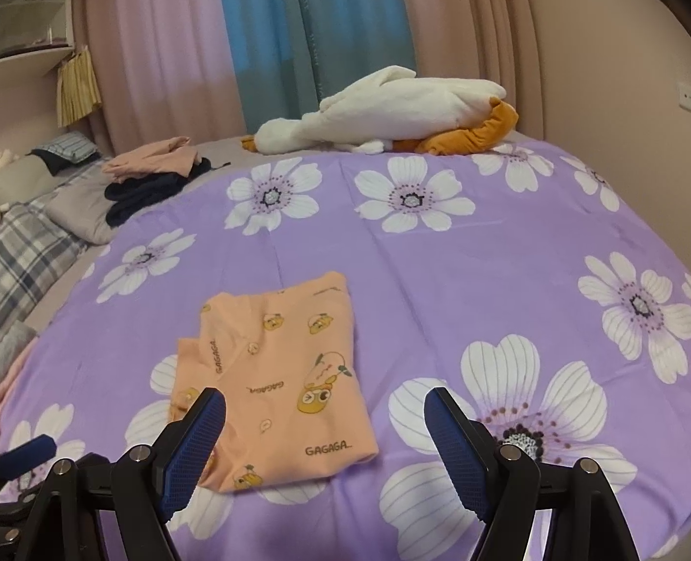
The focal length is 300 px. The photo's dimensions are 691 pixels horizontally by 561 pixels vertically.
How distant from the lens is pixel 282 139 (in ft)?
2.826

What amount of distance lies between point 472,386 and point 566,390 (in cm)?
10.0

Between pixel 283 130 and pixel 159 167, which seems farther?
pixel 283 130

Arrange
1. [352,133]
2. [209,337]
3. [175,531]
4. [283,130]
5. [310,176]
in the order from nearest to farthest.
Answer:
[175,531] → [209,337] → [310,176] → [352,133] → [283,130]

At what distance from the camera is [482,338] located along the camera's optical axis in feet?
0.955

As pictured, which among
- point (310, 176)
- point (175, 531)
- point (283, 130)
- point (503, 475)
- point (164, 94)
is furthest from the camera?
point (164, 94)

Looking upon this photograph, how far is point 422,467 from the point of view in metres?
0.187

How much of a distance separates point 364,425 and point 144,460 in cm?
14.7

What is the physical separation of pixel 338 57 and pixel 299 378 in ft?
4.544

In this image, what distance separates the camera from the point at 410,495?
17.0 centimetres

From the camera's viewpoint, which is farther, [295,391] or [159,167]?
[159,167]

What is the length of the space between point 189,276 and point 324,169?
363 mm

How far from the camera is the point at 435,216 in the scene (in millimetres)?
531

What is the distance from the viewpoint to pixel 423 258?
1.381ft

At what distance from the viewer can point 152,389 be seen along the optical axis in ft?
0.911

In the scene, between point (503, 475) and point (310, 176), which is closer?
point (503, 475)

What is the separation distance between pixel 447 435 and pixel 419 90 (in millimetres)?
721

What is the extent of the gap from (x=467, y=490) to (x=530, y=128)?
175.9cm

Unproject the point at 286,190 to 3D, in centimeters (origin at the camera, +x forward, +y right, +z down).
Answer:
(64.5, -12.8, -20.1)

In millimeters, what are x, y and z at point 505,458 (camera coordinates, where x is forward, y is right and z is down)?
(65, 45, 47)

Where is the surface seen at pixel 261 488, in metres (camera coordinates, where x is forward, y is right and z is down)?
(0.185, -0.062, 0.157)

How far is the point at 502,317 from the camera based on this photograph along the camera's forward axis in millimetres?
311

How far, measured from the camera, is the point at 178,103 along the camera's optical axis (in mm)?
1167
